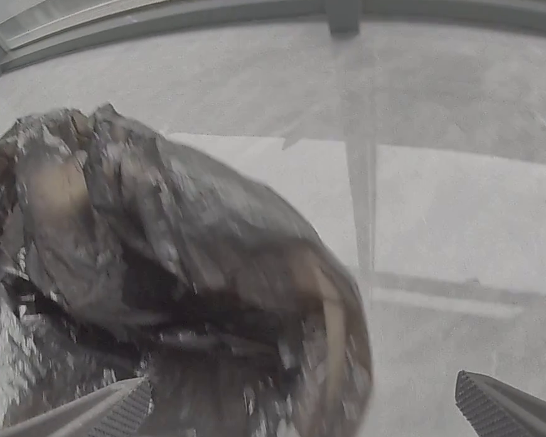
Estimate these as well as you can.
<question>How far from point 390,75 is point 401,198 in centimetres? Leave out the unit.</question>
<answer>25.4</answer>
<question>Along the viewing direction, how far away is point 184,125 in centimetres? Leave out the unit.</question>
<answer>59.3</answer>
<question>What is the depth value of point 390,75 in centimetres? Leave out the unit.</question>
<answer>52.2</answer>
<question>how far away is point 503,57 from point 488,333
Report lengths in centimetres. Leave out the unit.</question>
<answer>49.9</answer>
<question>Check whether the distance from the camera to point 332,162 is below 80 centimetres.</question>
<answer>yes</answer>
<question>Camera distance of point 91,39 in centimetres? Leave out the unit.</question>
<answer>89.8</answer>
